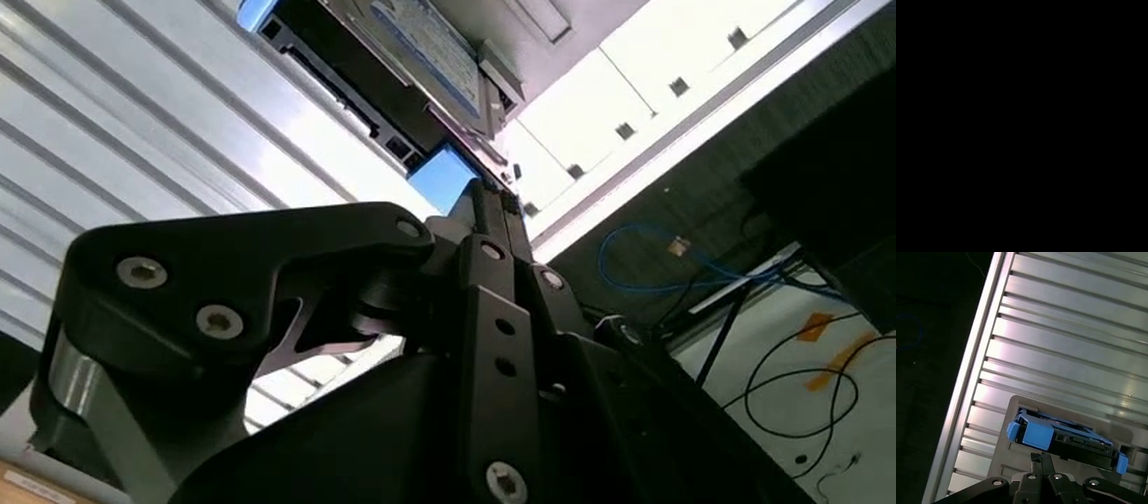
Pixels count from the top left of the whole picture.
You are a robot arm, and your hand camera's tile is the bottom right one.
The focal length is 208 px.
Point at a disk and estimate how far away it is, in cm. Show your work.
Position in the image: (1080, 443)
Opposite edges: (1010, 422), (1127, 459)
Apparent size = √((1127 − 1010)² + (459 − 422)²) = 123 px
Real size ≈ 11.4 cm
Depth = focal length × real size / apparent size = 208 × 11.4 / 123 = 19.3 cm
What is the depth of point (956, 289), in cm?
119.4
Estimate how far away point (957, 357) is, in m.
1.18
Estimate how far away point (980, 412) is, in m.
0.36
